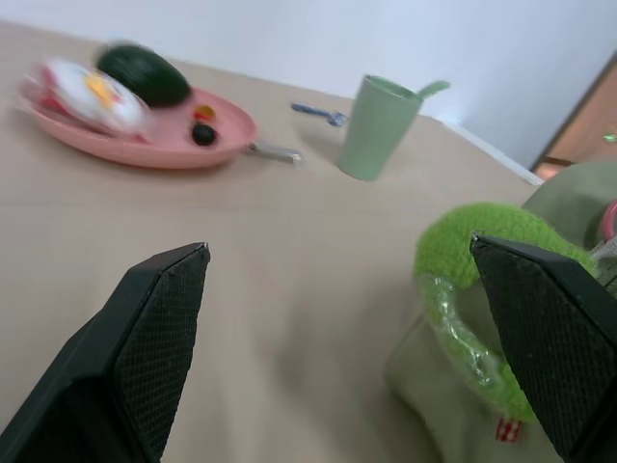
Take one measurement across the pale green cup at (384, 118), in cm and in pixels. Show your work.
Actual span ≈ 6.8 cm
Edge pixels: (357, 96), (404, 134)
Span in pixels = √((404 − 357)² + (134 − 96)²) = 60 px
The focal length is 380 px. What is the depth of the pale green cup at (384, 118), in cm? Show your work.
Distance from the camera = focal length × actual span ÷ span in pixels = 380 × 6.8 ÷ 60 = 43.1 cm
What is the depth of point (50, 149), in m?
0.29
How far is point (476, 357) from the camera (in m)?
0.13
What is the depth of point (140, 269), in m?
0.08
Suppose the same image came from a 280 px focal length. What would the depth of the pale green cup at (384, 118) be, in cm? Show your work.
Distance from the camera = focal length × actual span ÷ span in pixels = 280 × 6.8 ÷ 60 = 31.7 cm
